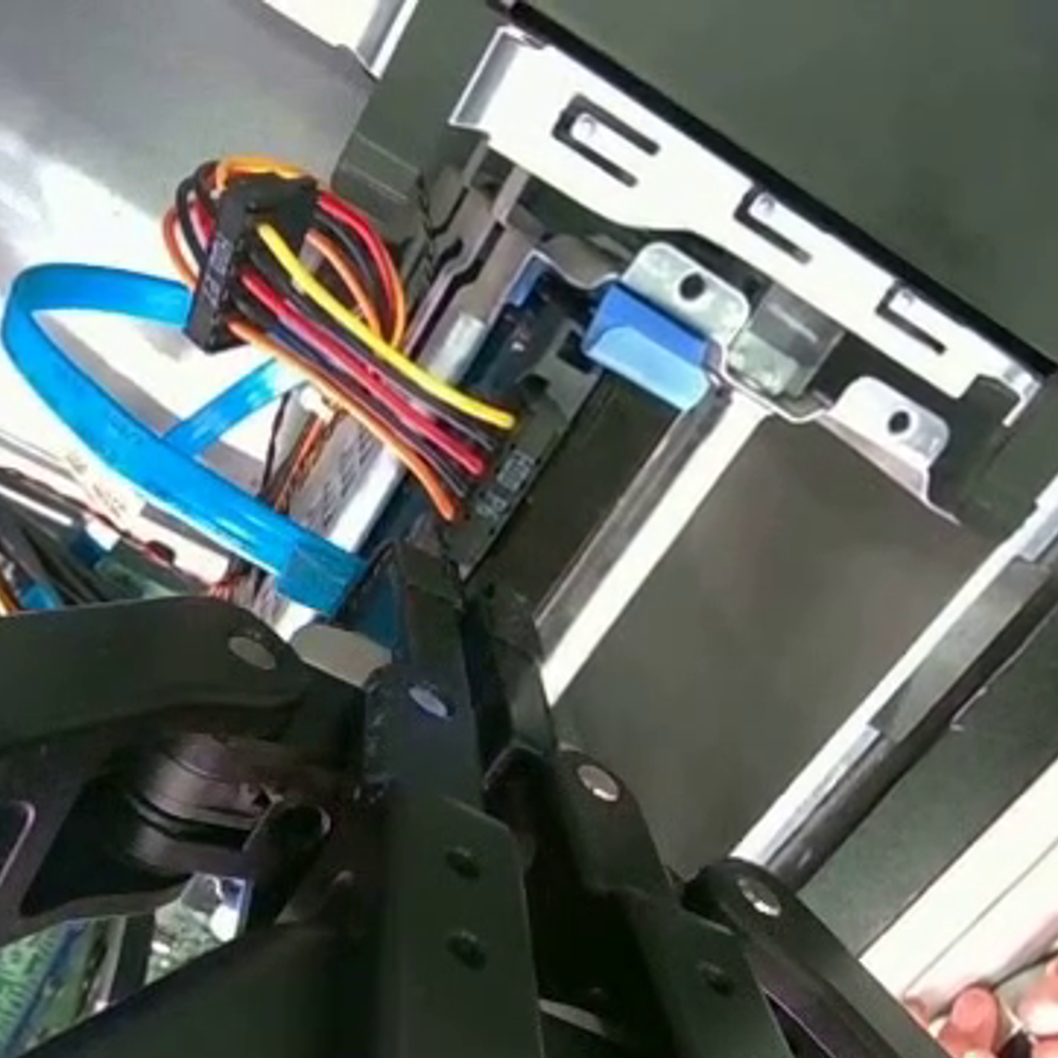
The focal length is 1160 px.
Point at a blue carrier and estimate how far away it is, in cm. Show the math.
Position in the image: (647, 328)
Endpoints: (590, 315), (706, 378)
Apparent size = sqrt((706 - 590)**2 + (378 - 315)**2) = 132 px
Actual size ~ 1.7 cm
Distance from the camera = focal length * actual size / apparent size = 1160 * 1.7 / 132 = 14.9 cm
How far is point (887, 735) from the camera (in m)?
0.174
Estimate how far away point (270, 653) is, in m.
0.118
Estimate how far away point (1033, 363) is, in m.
0.146
